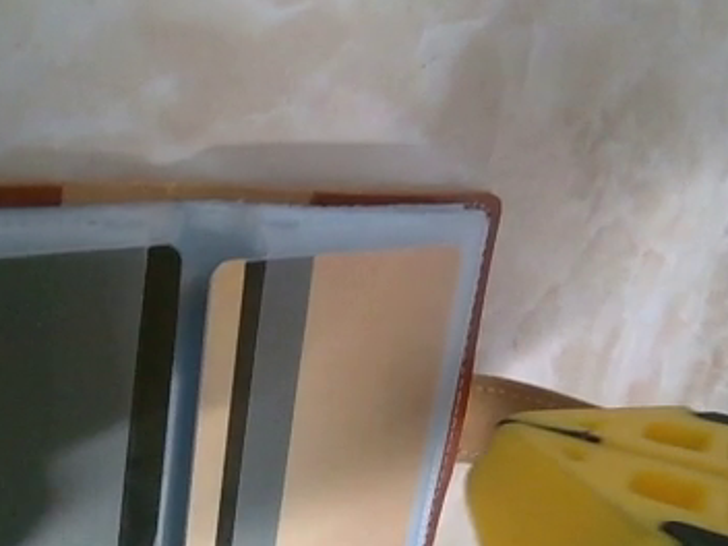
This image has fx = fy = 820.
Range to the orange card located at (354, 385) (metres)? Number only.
0.139
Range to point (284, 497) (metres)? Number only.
0.131
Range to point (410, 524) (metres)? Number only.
0.169
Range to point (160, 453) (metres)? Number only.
0.107
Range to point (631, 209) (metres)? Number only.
0.235
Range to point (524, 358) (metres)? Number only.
0.210
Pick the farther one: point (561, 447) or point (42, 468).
point (561, 447)
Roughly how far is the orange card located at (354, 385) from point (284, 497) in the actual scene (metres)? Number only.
0.022
